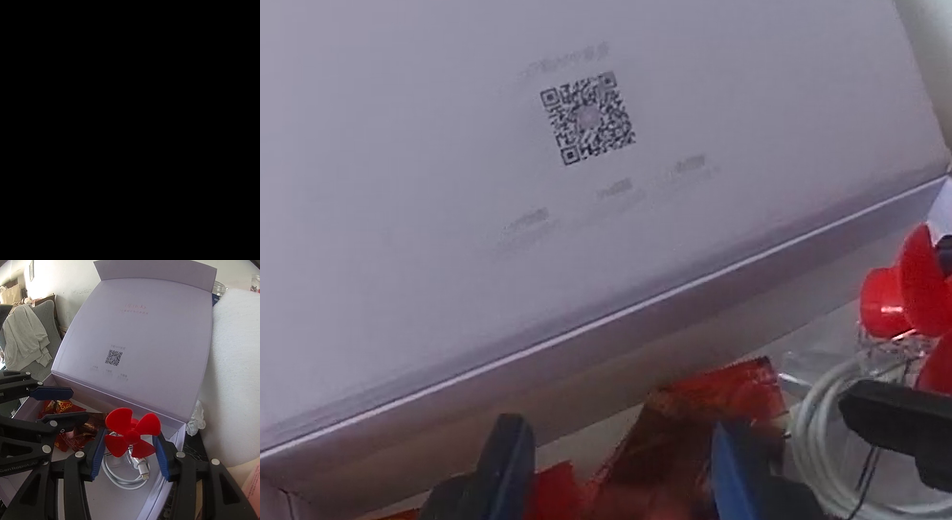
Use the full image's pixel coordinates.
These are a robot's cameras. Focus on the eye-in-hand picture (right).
Question: Edge to edge, how wide is the QR code at 587,120 (centimetres)? No need to be exact.
Answer: Looks like 2 centimetres.

Question: how far the box lid at 491,38 from the QR code at 587,120
In centimetres, please. No need to be exact.
Answer: 3 centimetres or so.

